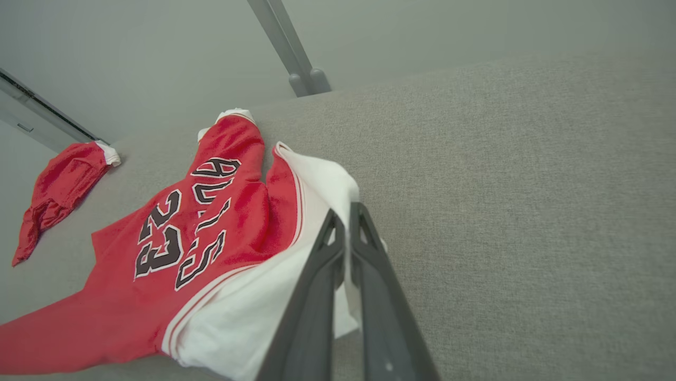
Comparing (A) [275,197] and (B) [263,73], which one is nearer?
(A) [275,197]

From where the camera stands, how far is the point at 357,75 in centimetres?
70.3

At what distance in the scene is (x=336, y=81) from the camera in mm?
729

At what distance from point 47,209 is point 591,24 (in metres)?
1.138

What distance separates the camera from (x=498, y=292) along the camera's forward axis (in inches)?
7.05

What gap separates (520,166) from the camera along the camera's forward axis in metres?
0.222

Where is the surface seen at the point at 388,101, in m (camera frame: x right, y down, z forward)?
(0.065, -0.113, 0.331)

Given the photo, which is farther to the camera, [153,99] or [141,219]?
[153,99]

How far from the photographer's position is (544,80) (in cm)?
27.0

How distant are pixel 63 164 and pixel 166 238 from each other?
430 mm

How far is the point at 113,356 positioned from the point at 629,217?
0.412 metres

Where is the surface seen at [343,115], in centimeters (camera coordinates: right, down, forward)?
(0.8, -10.0, 34.5)

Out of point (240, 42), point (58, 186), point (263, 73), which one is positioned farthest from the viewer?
point (263, 73)

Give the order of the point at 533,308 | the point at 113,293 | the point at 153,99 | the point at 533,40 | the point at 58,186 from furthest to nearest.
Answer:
the point at 153,99 → the point at 533,40 → the point at 58,186 → the point at 113,293 → the point at 533,308

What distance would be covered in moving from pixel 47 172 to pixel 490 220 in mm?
731

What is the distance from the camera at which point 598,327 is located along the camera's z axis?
15.2cm

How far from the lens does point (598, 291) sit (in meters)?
0.161

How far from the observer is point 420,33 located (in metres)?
0.583

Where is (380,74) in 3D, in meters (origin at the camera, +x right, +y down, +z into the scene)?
(0.114, -0.305, 0.685)

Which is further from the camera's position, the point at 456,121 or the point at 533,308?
the point at 456,121

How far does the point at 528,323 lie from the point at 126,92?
1.185 meters

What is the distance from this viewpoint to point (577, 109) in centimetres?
23.7

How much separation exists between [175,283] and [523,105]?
373 mm
